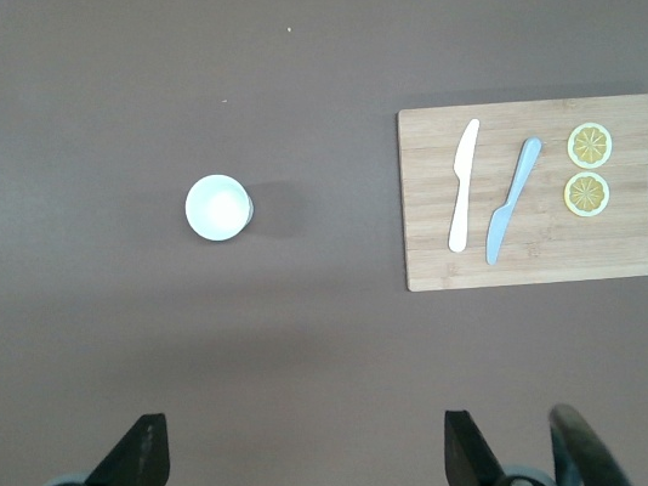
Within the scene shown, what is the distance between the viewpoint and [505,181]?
2.023 ft

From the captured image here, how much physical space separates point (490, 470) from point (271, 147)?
0.564 meters

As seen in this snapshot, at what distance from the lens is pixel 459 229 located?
24.42 inches

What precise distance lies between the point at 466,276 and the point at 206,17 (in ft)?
1.604

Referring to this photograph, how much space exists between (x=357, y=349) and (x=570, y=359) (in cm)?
29.6

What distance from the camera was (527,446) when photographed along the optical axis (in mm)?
642

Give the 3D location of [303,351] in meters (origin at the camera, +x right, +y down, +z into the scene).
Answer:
(-0.027, 0.149, 0.646)

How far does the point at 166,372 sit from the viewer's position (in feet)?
2.146

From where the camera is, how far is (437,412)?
0.644 meters

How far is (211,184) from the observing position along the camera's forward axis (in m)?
0.561

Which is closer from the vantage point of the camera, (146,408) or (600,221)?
(600,221)

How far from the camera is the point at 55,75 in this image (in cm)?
63.8

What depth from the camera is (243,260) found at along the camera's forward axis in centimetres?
64.3

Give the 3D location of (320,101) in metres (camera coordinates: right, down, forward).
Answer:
(-0.004, -0.189, 0.628)

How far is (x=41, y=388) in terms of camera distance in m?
0.661

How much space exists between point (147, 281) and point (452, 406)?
0.454 m

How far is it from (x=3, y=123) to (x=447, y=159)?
600mm

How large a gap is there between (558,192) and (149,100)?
56.1 centimetres

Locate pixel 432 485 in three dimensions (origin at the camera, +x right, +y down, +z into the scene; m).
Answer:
(0.153, 0.341, 0.650)
